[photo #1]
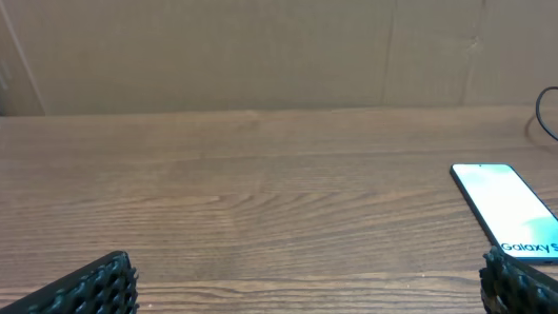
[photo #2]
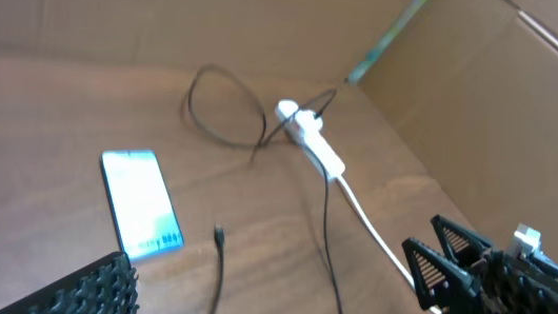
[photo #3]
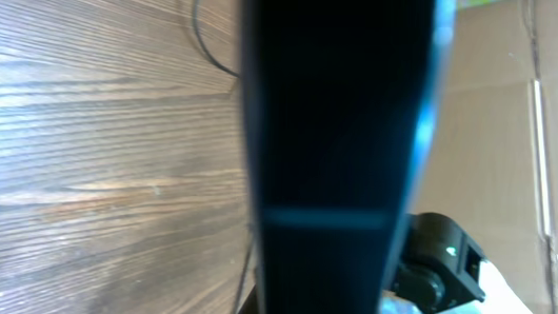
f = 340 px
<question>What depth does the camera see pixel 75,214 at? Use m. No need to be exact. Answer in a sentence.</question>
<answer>That's 0.35 m.</answer>
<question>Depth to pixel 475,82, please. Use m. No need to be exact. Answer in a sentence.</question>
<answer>It's 0.87 m away.</answer>
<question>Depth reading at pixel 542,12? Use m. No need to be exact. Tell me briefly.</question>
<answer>0.78 m or so.</answer>
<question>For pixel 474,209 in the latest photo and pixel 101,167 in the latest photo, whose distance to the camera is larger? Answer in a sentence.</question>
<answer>That's pixel 474,209 in the latest photo.</answer>
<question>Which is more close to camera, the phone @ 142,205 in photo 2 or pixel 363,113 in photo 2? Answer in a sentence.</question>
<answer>The closer one is the phone @ 142,205 in photo 2.</answer>
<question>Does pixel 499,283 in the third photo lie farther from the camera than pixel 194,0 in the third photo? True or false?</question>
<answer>False.</answer>
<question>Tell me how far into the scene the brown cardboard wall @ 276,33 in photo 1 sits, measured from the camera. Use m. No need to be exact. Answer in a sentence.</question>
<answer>The depth is 0.55 m.</answer>
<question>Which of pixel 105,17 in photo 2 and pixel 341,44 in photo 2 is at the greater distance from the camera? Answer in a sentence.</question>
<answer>I think pixel 341,44 in photo 2.</answer>
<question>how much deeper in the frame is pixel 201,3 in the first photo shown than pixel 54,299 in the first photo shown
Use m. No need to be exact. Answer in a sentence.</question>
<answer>The gap is 0.47 m.</answer>
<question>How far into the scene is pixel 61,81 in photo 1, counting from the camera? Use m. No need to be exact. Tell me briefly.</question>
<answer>About 0.62 m.</answer>
